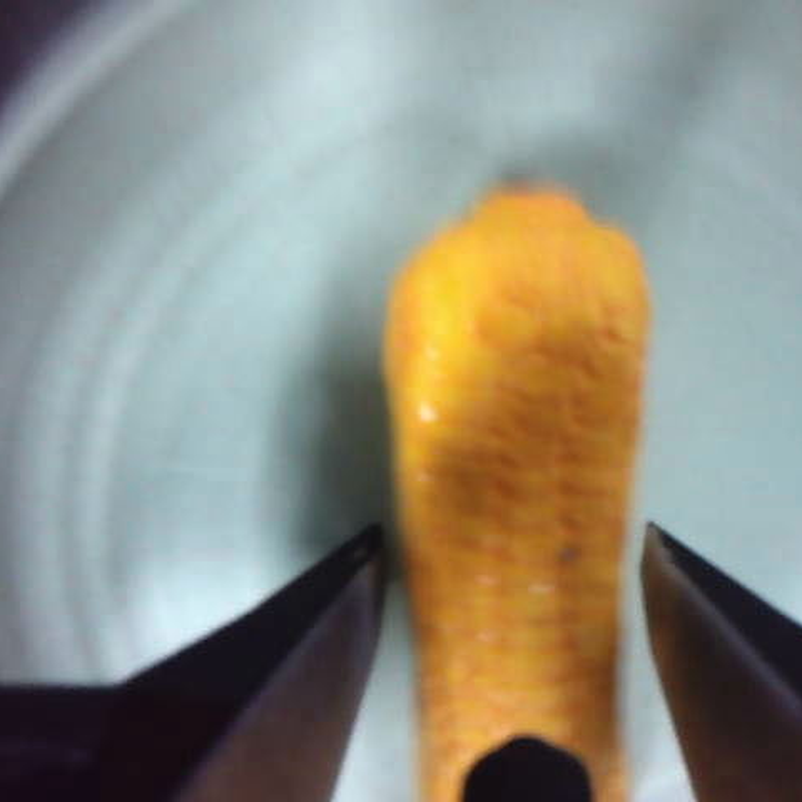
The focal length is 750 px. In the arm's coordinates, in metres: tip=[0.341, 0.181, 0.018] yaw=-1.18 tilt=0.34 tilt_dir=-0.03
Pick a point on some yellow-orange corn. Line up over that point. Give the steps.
Yellow-orange corn: at (520, 502)
Where the gripper would land: (514, 544)
Offset right in the image ≈ -0.003 m
Offset up in the image ≈ 0.013 m
Image right, in the arm's axes = (cos(yaw), sin(yaw)) = (cos(-1.18), sin(-1.18)) = (0.381, -0.925)
Image up, in the arm's axes = (-sin(yaw), cos(yaw)) = (0.925, 0.381)
Move = offset right × image right + offset up × image up = -0.003 × (0.381, -0.925) + 0.013 × (0.925, 0.381) = (0.011, 0.008) m
Goal = tip + move = (0.341, 0.181) + (0.011, 0.008) = (0.352, 0.189) m
Length of the move = √(0.011² + 0.008²) = 0.014 m
Lined up to begin with (within 0.02 m)? 0.014 < 0.02, so yes
